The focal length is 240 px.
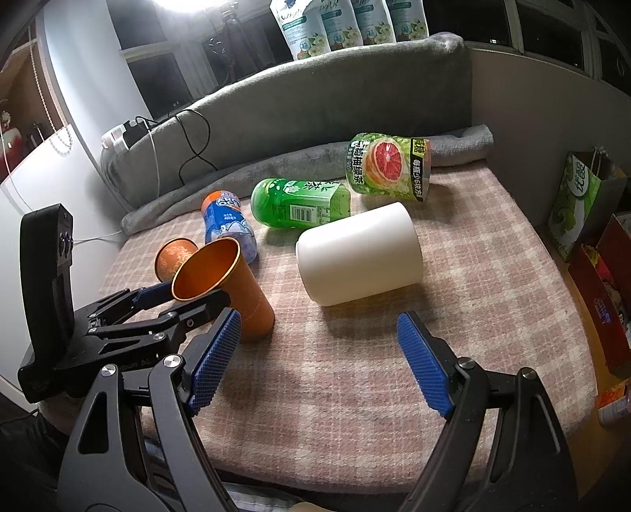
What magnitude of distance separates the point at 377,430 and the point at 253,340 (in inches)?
5.38

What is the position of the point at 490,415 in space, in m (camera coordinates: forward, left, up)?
(0.111, -0.126, -0.122)

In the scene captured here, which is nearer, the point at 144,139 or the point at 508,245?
the point at 508,245

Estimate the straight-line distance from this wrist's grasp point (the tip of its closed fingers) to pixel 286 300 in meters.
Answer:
0.12

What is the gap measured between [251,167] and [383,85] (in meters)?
0.26

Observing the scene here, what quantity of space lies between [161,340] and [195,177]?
1.451ft

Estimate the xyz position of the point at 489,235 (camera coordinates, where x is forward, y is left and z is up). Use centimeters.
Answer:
(21.6, -18.7, 1.4)

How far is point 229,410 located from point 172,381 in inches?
5.93

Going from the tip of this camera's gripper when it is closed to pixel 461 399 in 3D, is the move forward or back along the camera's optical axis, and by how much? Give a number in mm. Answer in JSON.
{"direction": "back", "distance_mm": 73}

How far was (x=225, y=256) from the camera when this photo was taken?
0.20 meters

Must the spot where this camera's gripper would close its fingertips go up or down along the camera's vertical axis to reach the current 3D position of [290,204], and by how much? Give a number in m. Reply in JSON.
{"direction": "up", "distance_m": 0.086}

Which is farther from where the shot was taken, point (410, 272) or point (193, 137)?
point (193, 137)

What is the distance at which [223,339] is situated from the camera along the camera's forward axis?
96 mm

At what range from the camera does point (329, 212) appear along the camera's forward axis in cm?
25.0

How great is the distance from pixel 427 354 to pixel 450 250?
0.17 meters

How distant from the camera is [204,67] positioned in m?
0.83

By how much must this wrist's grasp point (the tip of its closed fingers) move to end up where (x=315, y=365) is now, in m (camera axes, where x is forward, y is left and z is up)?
(0.056, 0.002, -0.060)

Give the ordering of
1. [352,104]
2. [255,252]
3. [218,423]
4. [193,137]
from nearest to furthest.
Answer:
[218,423]
[255,252]
[352,104]
[193,137]

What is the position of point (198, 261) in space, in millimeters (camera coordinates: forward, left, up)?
(202, 107, -11)

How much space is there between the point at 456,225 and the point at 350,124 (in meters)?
0.23

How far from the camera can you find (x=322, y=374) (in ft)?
0.58

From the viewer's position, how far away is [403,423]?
0.431 ft

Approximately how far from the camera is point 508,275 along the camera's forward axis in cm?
17.8

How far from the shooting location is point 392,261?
17.3cm

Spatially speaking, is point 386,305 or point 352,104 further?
point 352,104

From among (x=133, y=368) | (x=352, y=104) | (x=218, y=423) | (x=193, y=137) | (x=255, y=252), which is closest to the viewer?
(x=133, y=368)

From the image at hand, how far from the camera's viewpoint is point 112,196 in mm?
498
